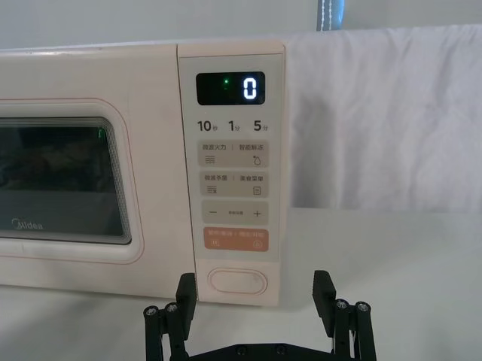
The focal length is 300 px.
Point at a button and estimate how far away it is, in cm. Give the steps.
Pixel: (237, 280)
Edges: (208, 279), (266, 282)
Size in pixels = √((266 − 208)² + (282 − 279)²) = 58 px
Physical size ≈ 5.6 cm
Depth = focal length × physical size / size in pixels = 300 × 5.6 / 58 = 29.0 cm
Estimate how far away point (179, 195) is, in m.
0.260
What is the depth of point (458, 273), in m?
0.355
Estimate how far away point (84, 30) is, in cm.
79.5
